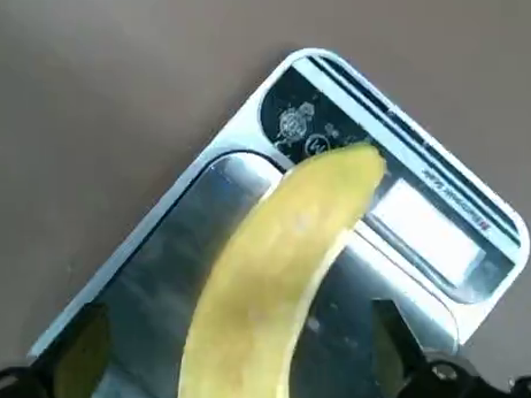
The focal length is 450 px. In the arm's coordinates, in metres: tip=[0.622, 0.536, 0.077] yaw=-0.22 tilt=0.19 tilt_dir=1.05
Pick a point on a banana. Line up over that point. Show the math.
Banana: at (268, 273)
Where the gripper would land: (243, 304)
Offset right in the image ≈ 0.008 m
Offset up in the image ≈ 0.010 m
Image right, in the arm's axes = (cos(yaw), sin(yaw)) = (cos(-0.22), sin(-0.22)) = (0.976, -0.218)
Image up, in the arm's axes = (-sin(yaw), cos(yaw)) = (0.218, 0.976)
Move = offset right * image right + offset up * image up = 0.008 * (0.976, -0.218) + 0.010 * (0.218, 0.976) = (0.010, 0.008) m
Goal = tip + move = (0.622, 0.536) + (0.010, 0.008) = (0.632, 0.544) m
Distance to move = sqrt(0.010^2 + 0.008^2) = 0.013 m
Lined up before the move (within 0.02 m)? 0.013 < 0.02, so yes
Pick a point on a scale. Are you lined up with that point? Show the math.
Scale: at (439, 246)
Where the gripper would land: (243, 304)
Offset right in the image ≈ 0.088 m
Offset up in the image ≈ 0.011 m
Image right, in the arm's axes = (cos(yaw), sin(yaw)) = (cos(-0.22), sin(-0.22)) = (0.976, -0.218)
Image up, in the arm's axes = (-sin(yaw), cos(yaw)) = (0.218, 0.976)
Move = offset right * image right + offset up * image up = 0.088 * (0.976, -0.218) + 0.011 * (0.218, 0.976) = (0.088, -0.008) m
Goal = tip + move = (0.622, 0.536) + (0.088, -0.008) = (0.710, 0.528) m
Distance to move = sqrt(0.088^2 + (-0.008)^2) = 0.088 m
Lined up (within 0.02 m)? 0.088 >= 0.02, so no
